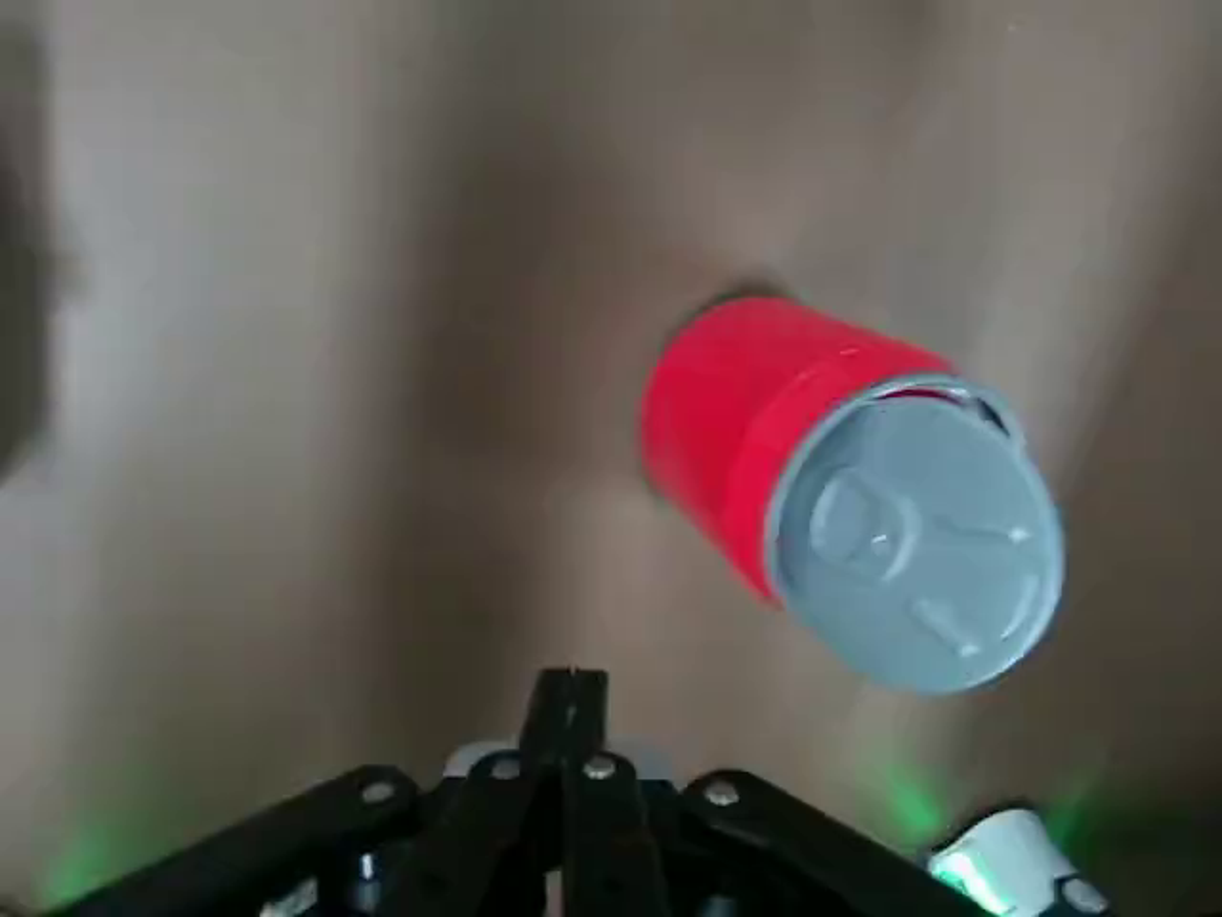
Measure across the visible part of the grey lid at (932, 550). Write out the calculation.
True span: about 15.5 cm
Opposite edges: (795, 456), (1045, 628)
Span in pixels = sqrt((1045 - 795)^2 + (628 - 456)^2) = 303 px
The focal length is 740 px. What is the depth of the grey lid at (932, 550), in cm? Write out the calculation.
Distance = focal length * true span / span in pixels = 740 * 15.5 / 303 = 37.9 cm
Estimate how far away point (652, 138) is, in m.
0.498
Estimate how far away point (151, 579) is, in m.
0.514
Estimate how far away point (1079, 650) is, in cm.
81.1
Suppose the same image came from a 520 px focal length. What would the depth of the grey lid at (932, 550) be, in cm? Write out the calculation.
Distance = focal length * true span / span in pixels = 520 * 15.5 / 303 = 26.6 cm
